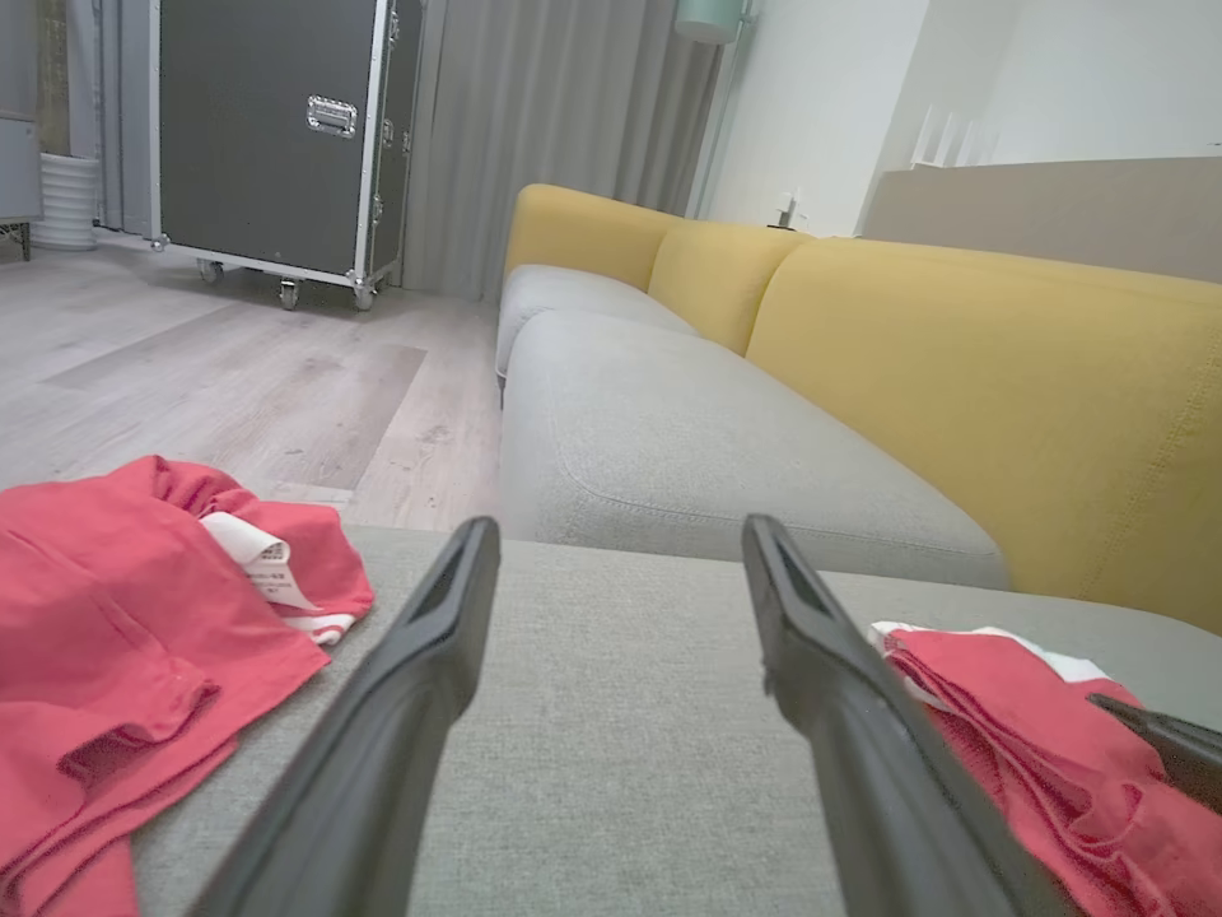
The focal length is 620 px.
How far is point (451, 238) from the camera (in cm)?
329.1
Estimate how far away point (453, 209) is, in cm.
324.0
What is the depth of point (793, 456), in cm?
75.1
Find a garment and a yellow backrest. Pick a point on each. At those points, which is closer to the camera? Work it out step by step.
Garment: pixel (47, 651), depth ≈ 19.5 cm
Yellow backrest: pixel (1122, 405), depth ≈ 67.6 cm
Comparison: 19.5 < 67.6
Closer: garment
